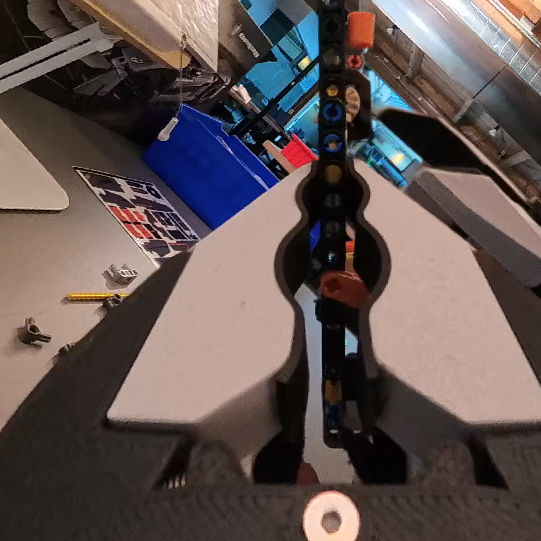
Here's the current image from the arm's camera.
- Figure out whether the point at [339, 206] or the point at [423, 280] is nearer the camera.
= point at [423, 280]
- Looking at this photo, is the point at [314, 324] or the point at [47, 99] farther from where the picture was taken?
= point at [314, 324]
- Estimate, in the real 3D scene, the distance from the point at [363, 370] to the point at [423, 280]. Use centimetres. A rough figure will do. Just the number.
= 2
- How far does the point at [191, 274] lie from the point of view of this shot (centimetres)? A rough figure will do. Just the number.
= 9
